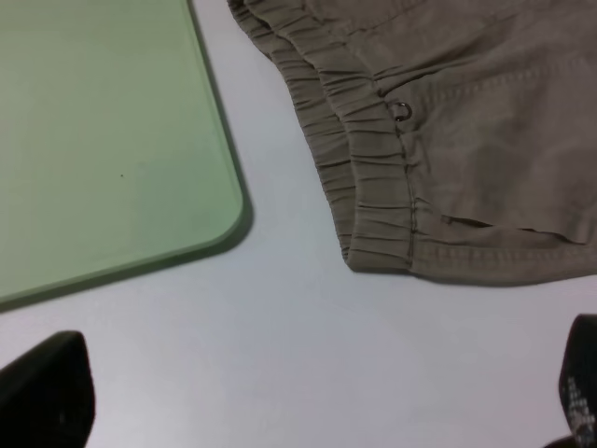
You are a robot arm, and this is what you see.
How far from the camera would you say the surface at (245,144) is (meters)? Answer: Around 0.457 m
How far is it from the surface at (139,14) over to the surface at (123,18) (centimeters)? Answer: Around 1.5 cm
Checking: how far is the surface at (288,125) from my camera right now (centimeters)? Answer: Around 46.5 cm
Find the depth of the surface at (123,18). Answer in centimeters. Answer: Around 54.4 cm
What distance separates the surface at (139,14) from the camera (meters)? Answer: Around 0.546 m
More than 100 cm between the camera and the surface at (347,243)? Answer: No
